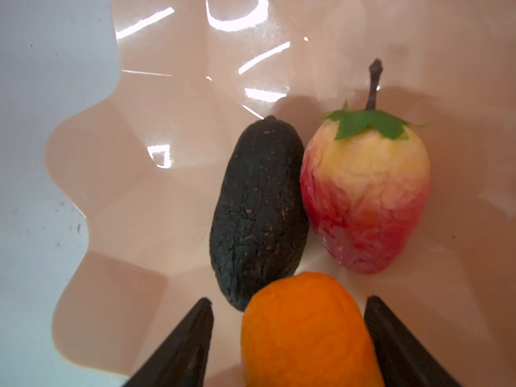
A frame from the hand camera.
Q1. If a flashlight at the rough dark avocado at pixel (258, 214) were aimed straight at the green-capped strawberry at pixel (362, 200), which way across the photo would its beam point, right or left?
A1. right

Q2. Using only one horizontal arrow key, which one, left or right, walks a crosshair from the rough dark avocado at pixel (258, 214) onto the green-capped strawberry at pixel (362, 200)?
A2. right

